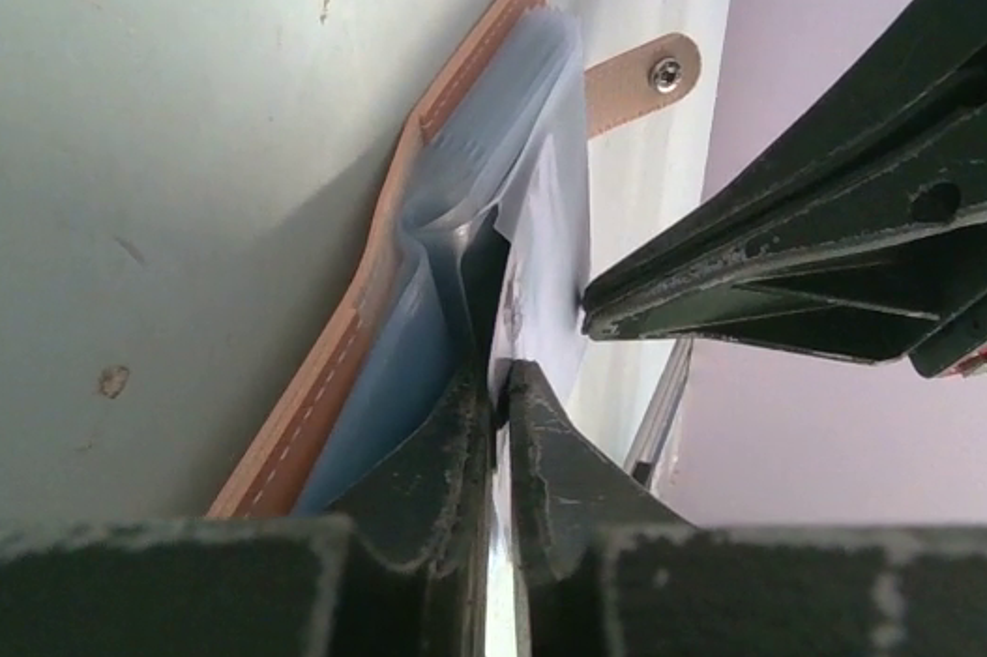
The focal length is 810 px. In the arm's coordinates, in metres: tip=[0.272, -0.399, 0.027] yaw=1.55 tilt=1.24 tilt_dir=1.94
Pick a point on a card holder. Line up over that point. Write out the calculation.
Card holder: pixel (645, 79)
Spot straight below the gripper: (402, 354)
Error right in the image ≈ 0.106 m
Error up in the image ≈ 0.027 m
Image right, in the arm's axes = (cos(yaw), sin(yaw)) = (cos(1.55), sin(1.55)) = (0.021, 1.000)
Image up, in the arm's axes = (-sin(yaw), cos(yaw)) = (-1.000, 0.021)
Move = error right · image right + error up · image up = 0.106 · (0.021, 1.000) + 0.027 · (-1.000, 0.021) = (-0.025, 0.107) m
Target = tip + move = (0.272, -0.399) + (-0.025, 0.107) = (0.247, -0.292) m
Length of the move = √((-0.025)² + 0.107²) = 0.110 m
Lined up to begin with (within 0.02 m)? 0.110 ≥ 0.02, so no
